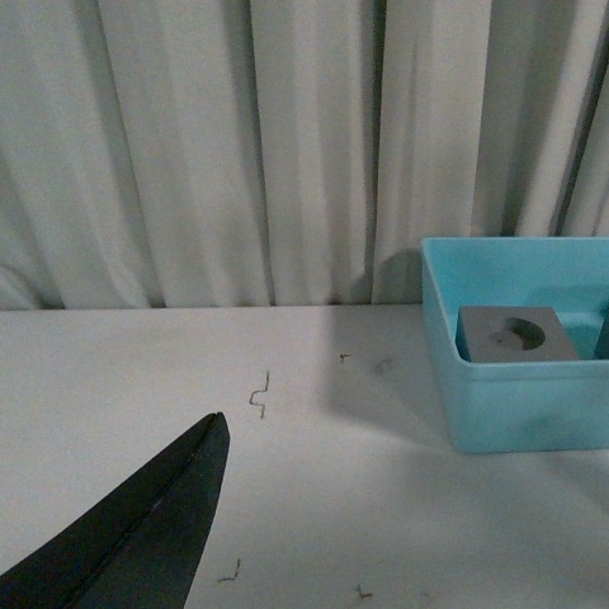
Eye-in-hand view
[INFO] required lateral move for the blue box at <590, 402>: Right
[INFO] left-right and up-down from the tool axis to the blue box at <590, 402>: Right: 15.9 cm; down: 19.1 cm
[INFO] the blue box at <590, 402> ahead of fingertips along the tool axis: 23.0 cm
